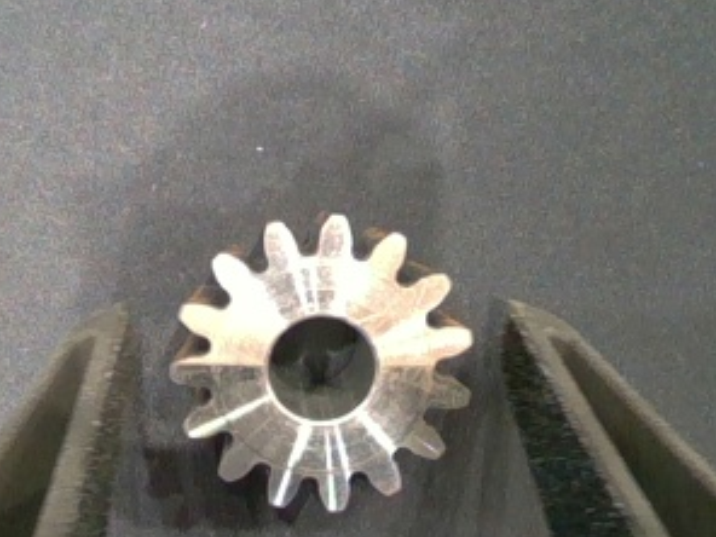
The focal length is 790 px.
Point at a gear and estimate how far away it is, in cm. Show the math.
Pixel: (315, 373)
Edges: (310, 477), (335, 215)
Span in the image = √((335 - 310)² + (477 - 215)²) = 263 px
Real span ≈ 3.8 cm
Depth = focal length · real span / span in the image = 790 · 3.8 / 263 = 11.4 cm
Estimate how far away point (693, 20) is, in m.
0.121
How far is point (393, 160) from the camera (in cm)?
12.7
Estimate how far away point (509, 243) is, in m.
0.129
